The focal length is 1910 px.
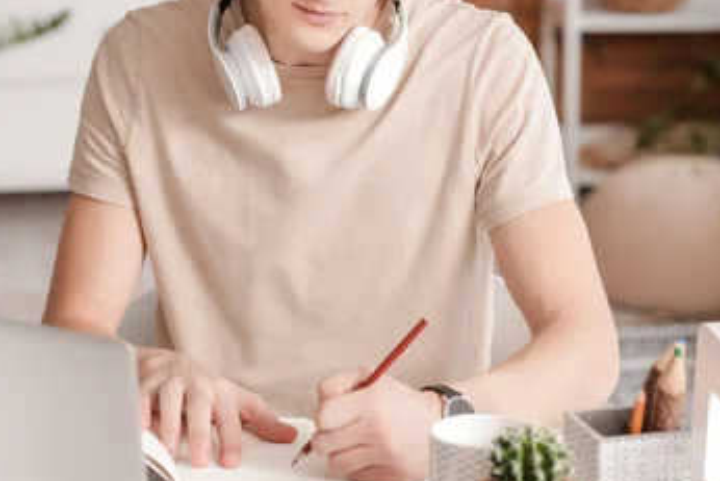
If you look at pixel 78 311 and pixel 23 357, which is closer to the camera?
pixel 23 357

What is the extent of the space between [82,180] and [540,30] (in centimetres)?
334

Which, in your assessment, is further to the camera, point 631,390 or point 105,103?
point 631,390

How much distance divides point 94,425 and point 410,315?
2.21ft

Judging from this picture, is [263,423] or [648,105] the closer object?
[263,423]

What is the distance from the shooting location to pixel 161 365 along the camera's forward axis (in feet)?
5.20

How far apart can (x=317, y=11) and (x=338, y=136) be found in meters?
0.15

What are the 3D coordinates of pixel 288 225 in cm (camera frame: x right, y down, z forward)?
(-7, -1, 180)

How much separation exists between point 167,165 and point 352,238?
7.5 inches

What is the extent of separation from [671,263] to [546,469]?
2657mm

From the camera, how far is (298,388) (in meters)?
1.84

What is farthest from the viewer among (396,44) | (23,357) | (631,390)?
(631,390)

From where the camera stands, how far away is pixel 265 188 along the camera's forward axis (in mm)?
1802

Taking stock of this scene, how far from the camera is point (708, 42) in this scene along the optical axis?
199 inches

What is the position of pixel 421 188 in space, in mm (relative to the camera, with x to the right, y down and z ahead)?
(58, -49, 1808)

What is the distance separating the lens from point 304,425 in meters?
1.59

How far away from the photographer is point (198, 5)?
1.87 m

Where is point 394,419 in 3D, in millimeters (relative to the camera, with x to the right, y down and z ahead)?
(26, 135, 1445)

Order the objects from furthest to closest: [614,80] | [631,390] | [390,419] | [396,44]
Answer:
[614,80] > [631,390] > [396,44] > [390,419]

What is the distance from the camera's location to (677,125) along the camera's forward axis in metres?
4.80

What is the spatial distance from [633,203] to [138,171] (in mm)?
2255

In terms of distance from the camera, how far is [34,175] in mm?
4491

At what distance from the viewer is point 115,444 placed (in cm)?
120
